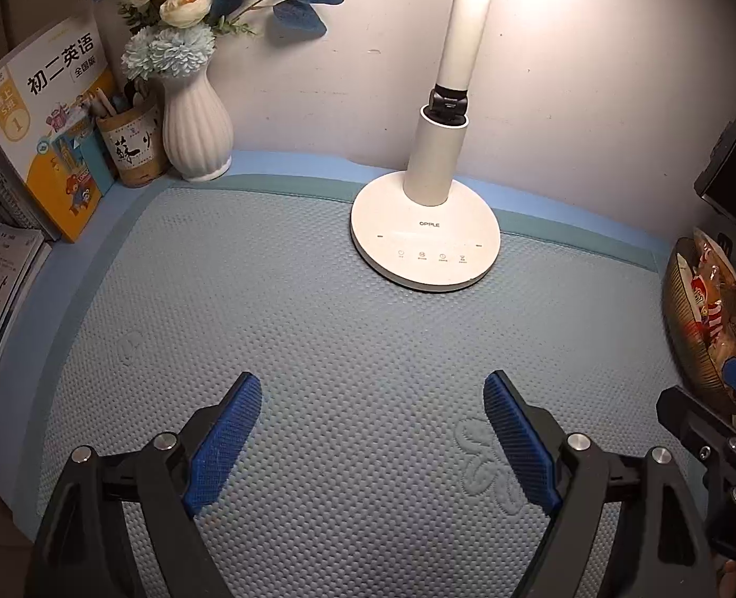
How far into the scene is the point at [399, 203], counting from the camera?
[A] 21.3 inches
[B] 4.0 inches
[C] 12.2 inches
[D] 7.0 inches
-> C
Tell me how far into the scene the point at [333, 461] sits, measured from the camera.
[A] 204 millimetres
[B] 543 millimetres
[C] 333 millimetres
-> A
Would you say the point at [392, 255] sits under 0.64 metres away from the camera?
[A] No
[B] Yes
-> B
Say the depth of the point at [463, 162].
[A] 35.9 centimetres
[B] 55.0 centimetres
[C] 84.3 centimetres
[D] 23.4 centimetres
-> A
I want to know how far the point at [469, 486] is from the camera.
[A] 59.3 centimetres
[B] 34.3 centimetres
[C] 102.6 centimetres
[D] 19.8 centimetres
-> D
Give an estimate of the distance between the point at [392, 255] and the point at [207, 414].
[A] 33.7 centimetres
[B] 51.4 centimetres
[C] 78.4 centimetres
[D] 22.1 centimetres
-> D
